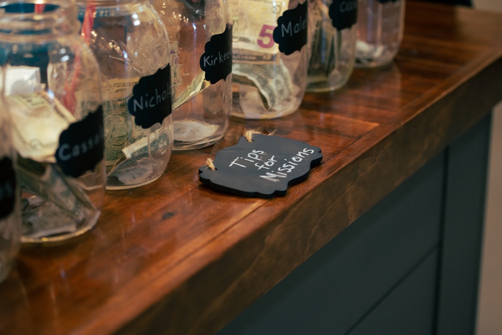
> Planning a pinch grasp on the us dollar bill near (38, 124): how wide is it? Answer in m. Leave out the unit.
0.056
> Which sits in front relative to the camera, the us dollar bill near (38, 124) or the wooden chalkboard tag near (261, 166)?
us dollar bill
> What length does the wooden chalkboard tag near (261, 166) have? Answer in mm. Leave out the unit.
121
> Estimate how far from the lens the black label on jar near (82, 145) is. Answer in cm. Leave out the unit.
81.6
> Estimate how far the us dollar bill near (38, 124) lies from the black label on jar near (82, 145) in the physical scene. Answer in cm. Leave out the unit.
3.9
